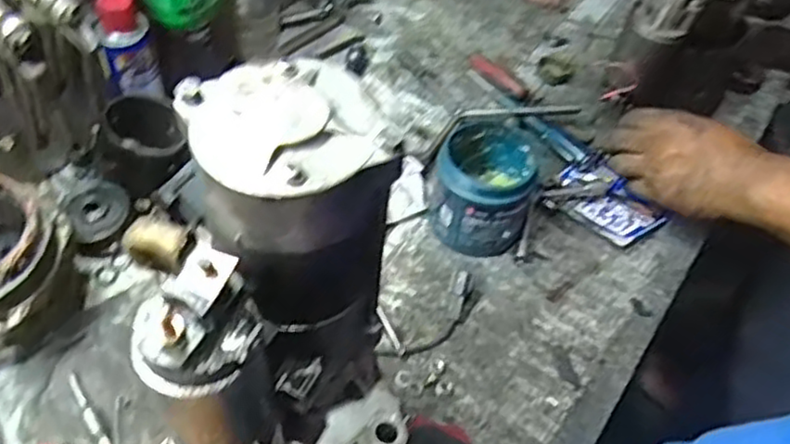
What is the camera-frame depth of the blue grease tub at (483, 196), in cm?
66.8
